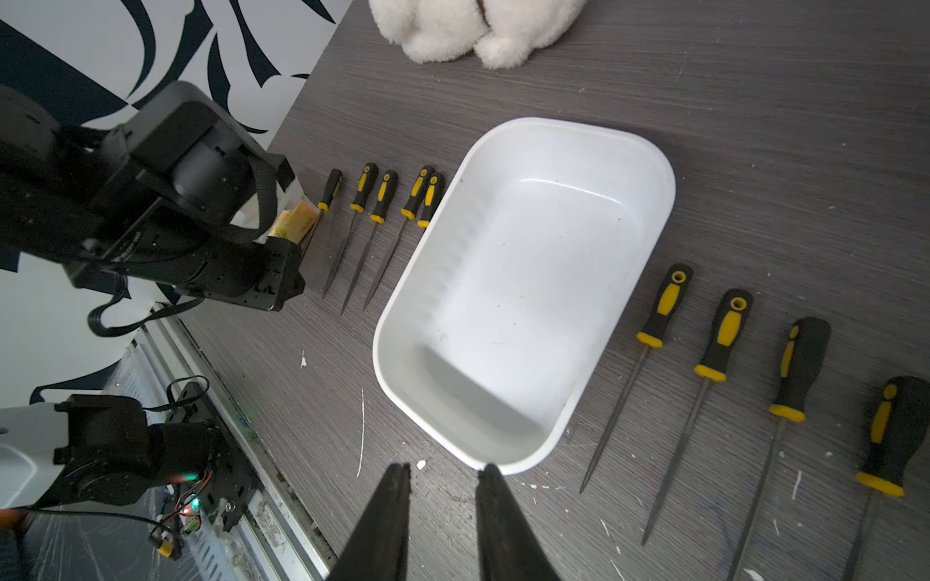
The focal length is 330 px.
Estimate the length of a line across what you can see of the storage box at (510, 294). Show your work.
Actual size ≈ 24.5 cm
Opposite edges: (438, 442), (594, 126)
Size in the image = √((594 - 438)² + (442 - 126)²) = 352 px
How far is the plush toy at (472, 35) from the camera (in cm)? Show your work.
Actual size ≈ 20.6 cm
Opposite edges: (381, 35), (562, 35)
Size in the image = 562 - 381 = 181 px
Distance = focal length · actual size / size in the image = 330 · 20.6 / 181 = 37.6 cm
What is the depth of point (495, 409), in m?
0.28
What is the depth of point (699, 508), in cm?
21.2
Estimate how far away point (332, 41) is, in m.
0.58
